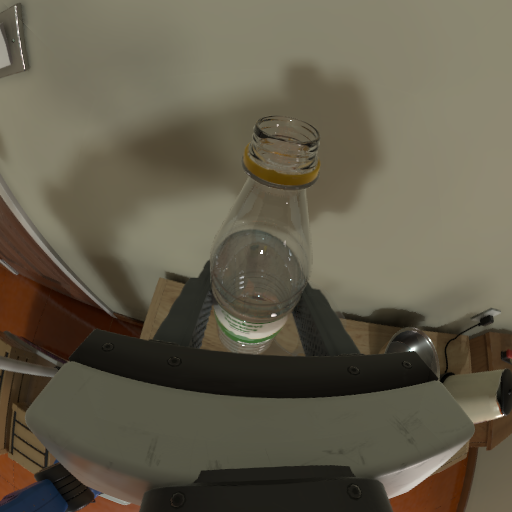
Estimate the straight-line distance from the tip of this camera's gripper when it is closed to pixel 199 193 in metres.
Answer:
0.13

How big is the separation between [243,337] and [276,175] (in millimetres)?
122

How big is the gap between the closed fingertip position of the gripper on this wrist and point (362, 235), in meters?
0.17

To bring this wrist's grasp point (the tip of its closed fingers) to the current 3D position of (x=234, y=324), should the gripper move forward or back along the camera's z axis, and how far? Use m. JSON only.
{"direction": "back", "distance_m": 0.060}

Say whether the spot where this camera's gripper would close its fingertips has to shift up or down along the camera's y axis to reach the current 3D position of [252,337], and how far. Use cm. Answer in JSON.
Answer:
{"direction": "down", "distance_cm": 4.0}

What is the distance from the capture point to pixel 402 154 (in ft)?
0.59

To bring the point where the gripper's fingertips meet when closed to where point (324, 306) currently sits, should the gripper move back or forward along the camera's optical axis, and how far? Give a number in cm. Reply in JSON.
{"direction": "back", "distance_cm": 6.9}

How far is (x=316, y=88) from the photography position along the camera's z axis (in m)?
0.15

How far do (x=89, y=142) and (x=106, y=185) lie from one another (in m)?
0.07

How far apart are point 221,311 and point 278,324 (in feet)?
0.12

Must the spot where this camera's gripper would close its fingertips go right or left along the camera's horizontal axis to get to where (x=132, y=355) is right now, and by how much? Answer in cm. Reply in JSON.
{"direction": "left", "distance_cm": 3.7}

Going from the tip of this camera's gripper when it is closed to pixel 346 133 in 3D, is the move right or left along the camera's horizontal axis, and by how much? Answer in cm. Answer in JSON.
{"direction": "right", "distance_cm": 8.1}

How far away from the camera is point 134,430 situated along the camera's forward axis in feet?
0.13

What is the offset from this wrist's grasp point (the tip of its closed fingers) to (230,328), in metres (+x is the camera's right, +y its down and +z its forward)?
(-0.015, 0.032, -0.049)

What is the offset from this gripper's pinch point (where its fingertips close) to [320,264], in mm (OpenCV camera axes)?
(104, -4, 156)

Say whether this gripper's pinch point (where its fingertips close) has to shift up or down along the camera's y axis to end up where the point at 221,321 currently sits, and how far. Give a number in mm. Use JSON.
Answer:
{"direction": "down", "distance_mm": 29}

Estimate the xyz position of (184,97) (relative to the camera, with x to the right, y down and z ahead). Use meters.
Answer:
(-0.062, -0.137, 0.167)

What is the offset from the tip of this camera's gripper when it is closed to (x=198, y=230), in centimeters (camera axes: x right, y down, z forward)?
(-8.0, -5.5, 12.7)

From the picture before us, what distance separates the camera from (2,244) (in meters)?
0.62

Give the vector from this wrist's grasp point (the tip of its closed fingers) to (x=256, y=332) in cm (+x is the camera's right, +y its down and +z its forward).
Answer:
(0.3, 3.3, -5.6)
